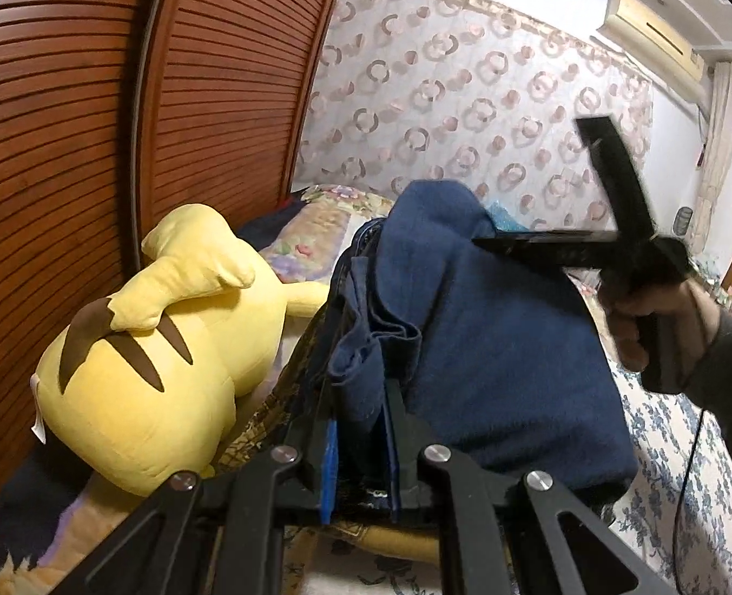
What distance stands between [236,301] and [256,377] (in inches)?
4.57

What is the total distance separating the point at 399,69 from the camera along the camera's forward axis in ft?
5.244

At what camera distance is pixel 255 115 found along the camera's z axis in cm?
71.9

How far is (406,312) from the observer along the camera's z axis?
5.72 inches

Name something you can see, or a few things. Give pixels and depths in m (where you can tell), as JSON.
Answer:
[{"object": "dark navy garment", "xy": [500, 355], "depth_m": 0.136}, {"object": "brown slatted wardrobe doors", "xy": [67, 160]}, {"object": "blue-flowered sheet", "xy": [694, 488]}, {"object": "big yellow plush toy", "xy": [147, 367], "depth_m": 0.265}, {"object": "patterned wall", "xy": [473, 79], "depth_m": 1.562}]

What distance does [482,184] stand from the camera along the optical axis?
1881 millimetres

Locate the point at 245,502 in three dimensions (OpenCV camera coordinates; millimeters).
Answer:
(-24, 41, 55)

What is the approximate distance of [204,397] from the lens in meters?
0.319

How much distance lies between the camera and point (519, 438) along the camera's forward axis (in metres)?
0.107

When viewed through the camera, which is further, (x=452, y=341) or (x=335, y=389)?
(x=452, y=341)

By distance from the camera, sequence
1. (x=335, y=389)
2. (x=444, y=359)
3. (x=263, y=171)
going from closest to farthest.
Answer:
(x=335, y=389) → (x=444, y=359) → (x=263, y=171)

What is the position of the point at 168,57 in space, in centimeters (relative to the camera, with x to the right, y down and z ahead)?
(-31.0, -38.3, 35.3)

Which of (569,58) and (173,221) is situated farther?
(569,58)

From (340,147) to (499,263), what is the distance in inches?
76.61

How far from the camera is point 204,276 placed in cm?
33.8

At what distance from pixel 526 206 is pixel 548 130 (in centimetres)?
51.9

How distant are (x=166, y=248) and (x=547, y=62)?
7.071 ft

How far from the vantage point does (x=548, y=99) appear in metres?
1.517
